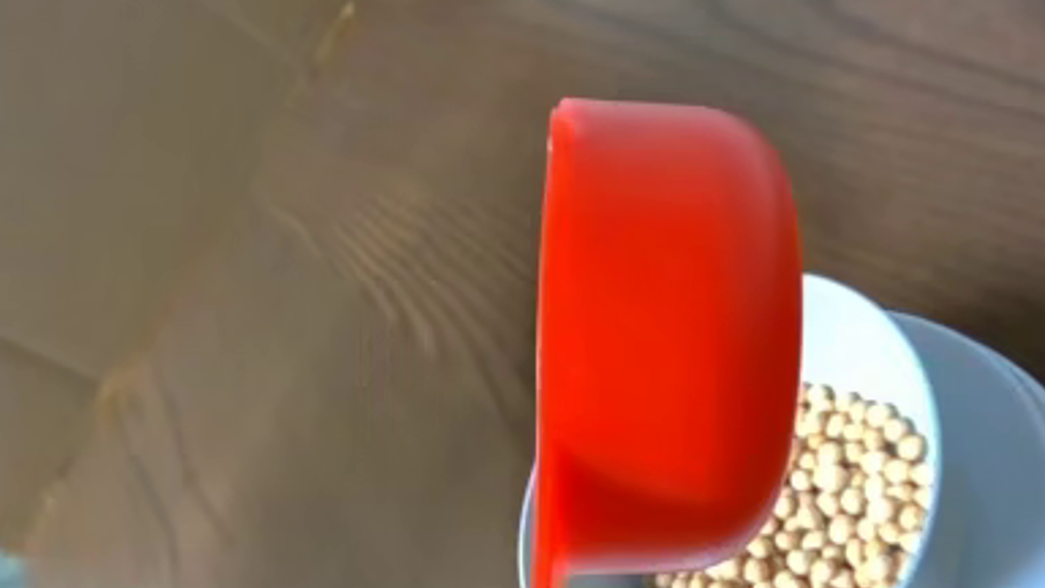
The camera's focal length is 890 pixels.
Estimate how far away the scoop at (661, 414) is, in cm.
10.1
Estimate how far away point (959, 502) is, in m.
0.209
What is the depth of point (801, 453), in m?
0.247
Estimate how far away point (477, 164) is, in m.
0.563
